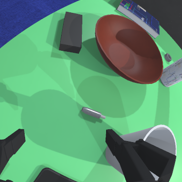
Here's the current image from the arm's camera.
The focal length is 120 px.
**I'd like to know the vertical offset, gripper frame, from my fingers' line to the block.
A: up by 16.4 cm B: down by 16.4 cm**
A

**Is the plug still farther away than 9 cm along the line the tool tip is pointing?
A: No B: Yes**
A

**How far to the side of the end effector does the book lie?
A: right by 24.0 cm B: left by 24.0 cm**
A

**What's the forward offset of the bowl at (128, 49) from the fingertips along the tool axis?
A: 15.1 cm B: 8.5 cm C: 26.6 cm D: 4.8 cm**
A

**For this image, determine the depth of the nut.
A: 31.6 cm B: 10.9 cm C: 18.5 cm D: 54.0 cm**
A

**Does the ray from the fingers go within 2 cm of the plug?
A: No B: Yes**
A

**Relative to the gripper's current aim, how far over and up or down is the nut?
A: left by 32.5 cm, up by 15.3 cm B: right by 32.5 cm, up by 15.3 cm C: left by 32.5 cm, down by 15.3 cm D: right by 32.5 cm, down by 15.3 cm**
B

